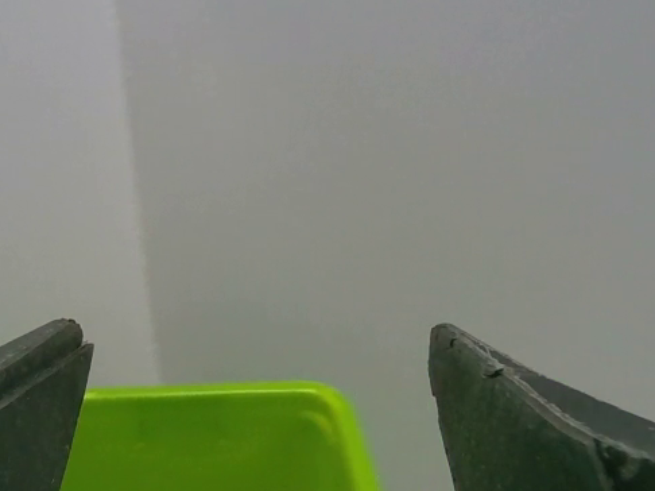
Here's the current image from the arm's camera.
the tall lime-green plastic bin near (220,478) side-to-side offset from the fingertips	5 cm left
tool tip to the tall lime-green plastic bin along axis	11 cm
